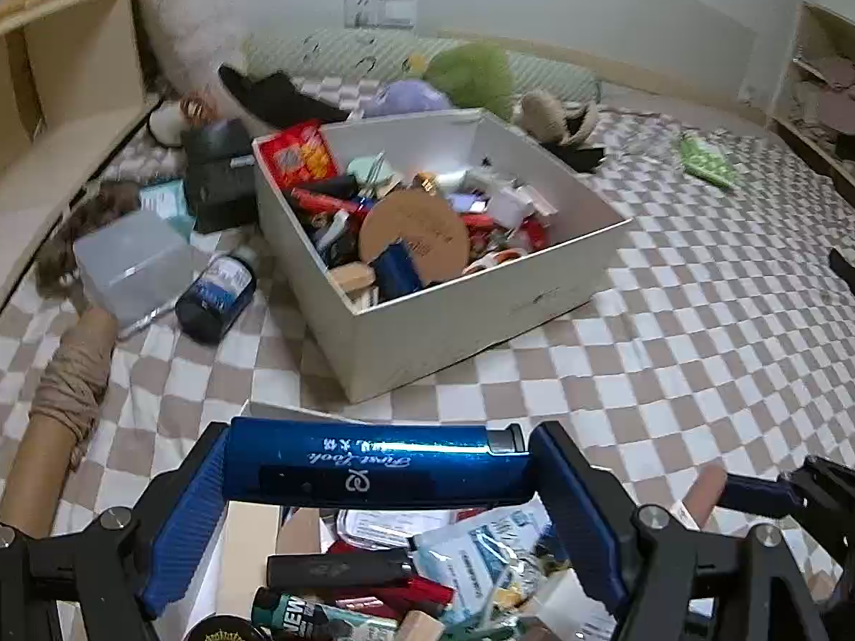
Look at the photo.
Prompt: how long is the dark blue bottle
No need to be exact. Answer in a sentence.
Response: The estimate for the length of the dark blue bottle is 3 inches.

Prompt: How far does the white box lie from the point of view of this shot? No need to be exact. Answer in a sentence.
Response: The white box appears at a camera distance of 14 inches.

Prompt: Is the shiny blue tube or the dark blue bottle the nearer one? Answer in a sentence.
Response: In this photo, of the shiny blue tube and the dark blue bottle, the one closer to the camera is the shiny blue tube.

